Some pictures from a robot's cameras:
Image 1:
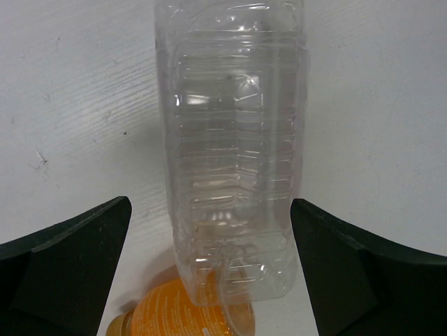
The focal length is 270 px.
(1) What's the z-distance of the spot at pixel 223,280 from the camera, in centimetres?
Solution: 19.4
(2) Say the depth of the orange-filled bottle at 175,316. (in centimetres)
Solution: 18.8
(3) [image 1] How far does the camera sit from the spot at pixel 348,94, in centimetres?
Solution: 21.5
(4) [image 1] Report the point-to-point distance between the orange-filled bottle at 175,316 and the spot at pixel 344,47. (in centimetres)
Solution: 23.1
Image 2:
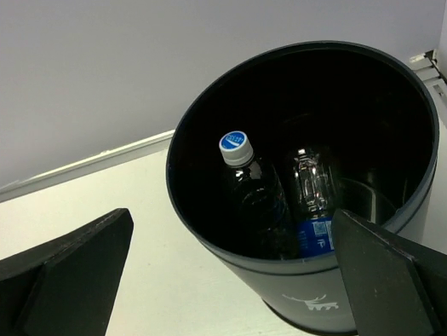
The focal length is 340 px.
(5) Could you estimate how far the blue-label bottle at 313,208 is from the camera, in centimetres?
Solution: 40.6
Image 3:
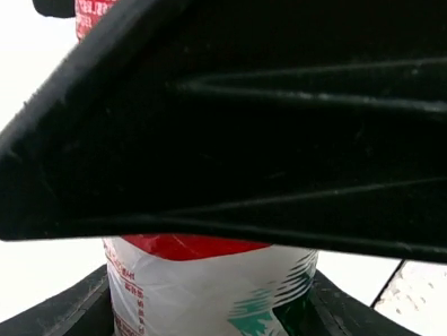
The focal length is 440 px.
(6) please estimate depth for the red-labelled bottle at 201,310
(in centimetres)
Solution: 8.7
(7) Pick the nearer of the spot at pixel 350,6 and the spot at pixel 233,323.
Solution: spot at pixel 350,6
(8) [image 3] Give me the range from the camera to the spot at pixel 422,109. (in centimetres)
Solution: 5.4
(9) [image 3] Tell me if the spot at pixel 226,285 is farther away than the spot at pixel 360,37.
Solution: Yes.
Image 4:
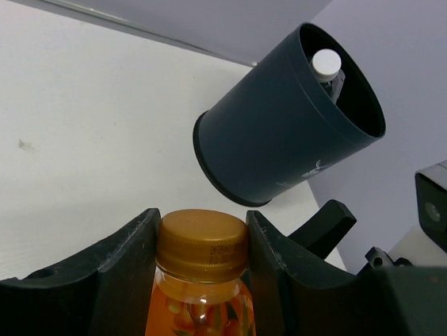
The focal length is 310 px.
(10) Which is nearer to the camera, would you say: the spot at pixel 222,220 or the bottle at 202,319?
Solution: bottle at 202,319
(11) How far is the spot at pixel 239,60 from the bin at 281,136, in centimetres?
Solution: 48.9
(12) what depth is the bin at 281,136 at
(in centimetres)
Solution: 47.4
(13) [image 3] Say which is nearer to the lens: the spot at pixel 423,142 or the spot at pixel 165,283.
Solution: spot at pixel 423,142
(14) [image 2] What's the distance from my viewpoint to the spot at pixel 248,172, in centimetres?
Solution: 34.9
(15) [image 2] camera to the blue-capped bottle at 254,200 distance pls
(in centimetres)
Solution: 36.0
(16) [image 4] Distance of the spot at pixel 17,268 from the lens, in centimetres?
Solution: 32.4
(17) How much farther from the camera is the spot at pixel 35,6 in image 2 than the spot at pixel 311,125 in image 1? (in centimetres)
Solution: 27.4
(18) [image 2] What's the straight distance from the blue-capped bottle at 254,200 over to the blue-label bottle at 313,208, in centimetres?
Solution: 9.1
